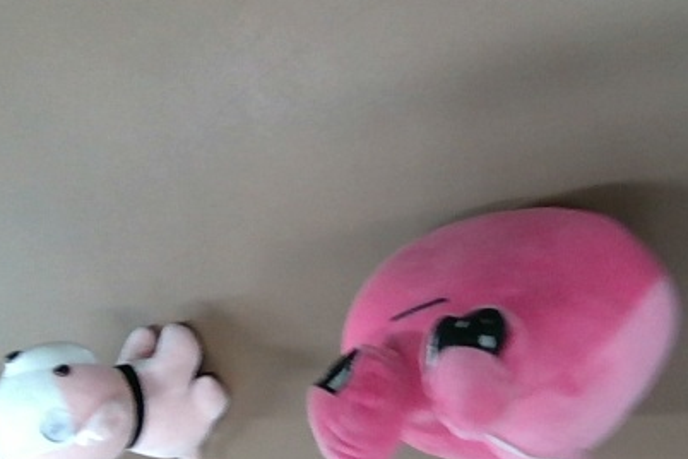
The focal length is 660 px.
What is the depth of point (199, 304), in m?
0.594
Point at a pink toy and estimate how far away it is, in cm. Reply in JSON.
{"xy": [507, 339], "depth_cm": 26.4}
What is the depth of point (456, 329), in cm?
26.7
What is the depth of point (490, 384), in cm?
25.3
